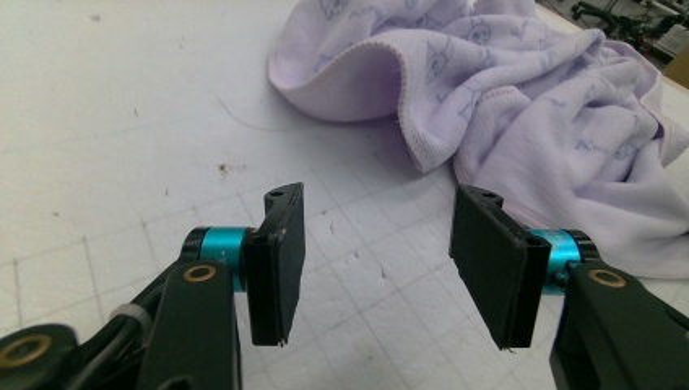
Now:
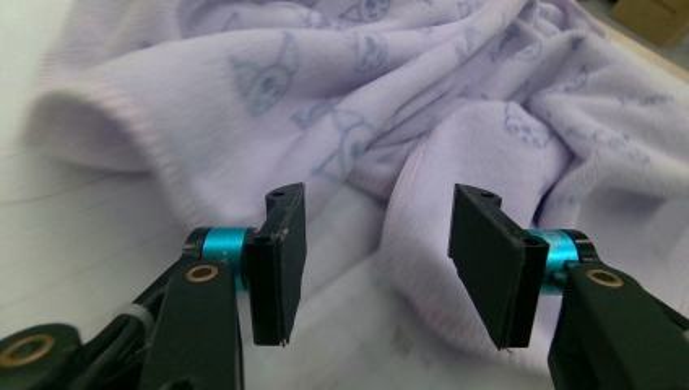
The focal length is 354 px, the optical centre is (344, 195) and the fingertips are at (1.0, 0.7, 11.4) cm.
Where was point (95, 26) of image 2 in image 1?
[304, 35]
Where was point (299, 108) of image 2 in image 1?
[440, 91]
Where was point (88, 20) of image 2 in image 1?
[299, 31]
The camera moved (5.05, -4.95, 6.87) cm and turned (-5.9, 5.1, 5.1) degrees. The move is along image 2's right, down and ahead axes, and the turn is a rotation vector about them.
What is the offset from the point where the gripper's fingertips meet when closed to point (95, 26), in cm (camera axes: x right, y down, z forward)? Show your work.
Match in image 1: (304, 35)
Lens distortion: small
With the camera's turn undone = (304, 35) rotated by (5.9, -5.1, -5.1) degrees = (252, -8)
Disparity in x = 252 - 95 = 157 px
Pixels from centre = 252 - 344 = -92 px
Depth = (focal length · move right - pixels from centre · move ahead) / disparity = (354 · 5.05 - (-92) · 6.87) / 157 = (1787.7 - (-632.04)) / 157 = 2419.74 / 157 = 15.4 cm
Right of the camera ≈ -11.0 cm
Down from the camera ≈ -7.4 cm
Offset = (right, down, depth) - fingertips = (-11.0, -7.4, 15.4) - (1.0, 0.7, 11.4) = (-12.0, -8.1, 4.0) cm
Is that point where the fingertips would close? no
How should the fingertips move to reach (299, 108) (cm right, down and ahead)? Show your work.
Match in image 1: (440, 91)
Lens distortion: small
With the camera's turn undone = (440, 91) rotated by (5.9, -5.1, -5.1) degrees = (398, 45)
Disparity in x = 398 - 299 = 99 px
Pixels from centre = 398 - 344 = 54 px
Depth = (focal length · move right - pixels from centre · move ahead) / disparity = (354 · 5.05 - 54 · 6.87) / 99 = (1787.7 - 370.98) / 99 = 1416.72 / 99 = 14.3 cm
Right of the camera = (x - centre x) · depth / focal length = (299 - 344) · 14.3 / 354 = -1.8 cm
Down from the camera = (y - centre y) · depth / focal length = (108 - 195) · 14.3 / 354 = -3.5 cm
Offset = (right, down, depth) - fingertips = (-1.8, -3.5, 14.3) - (1.0, 0.7, 11.4) = (-2.8, -4.2, 2.9) cm
Is that point where the fingertips would close? no
